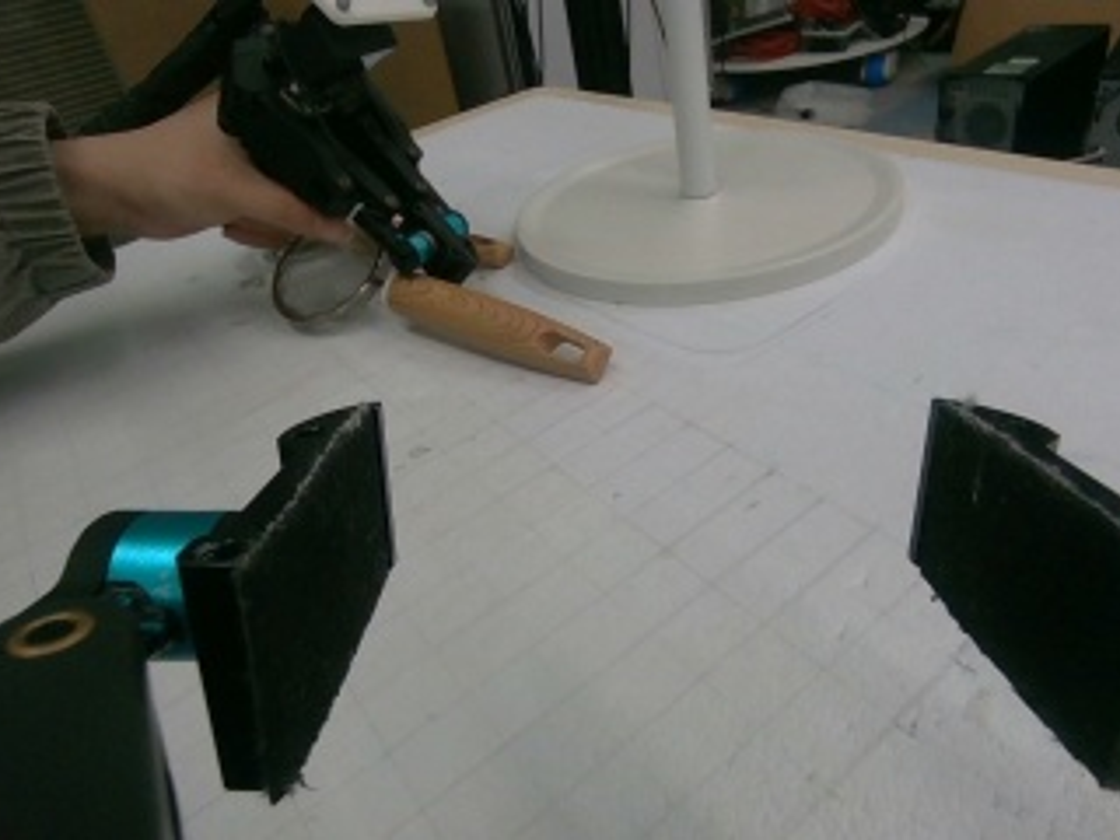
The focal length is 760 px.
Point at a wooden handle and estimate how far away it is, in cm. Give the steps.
Location: (509, 327)
Opposite edges: (489, 354), (506, 301)
Apparent size = sqrt((506 - 489)^2 + (354 - 301)^2) = 56 px
Real size: about 2.4 cm
Depth = focal length * real size / apparent size = 760 * 2.4 / 56 = 32.6 cm
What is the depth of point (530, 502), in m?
0.256
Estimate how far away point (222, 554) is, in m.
0.065
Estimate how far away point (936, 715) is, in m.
0.173
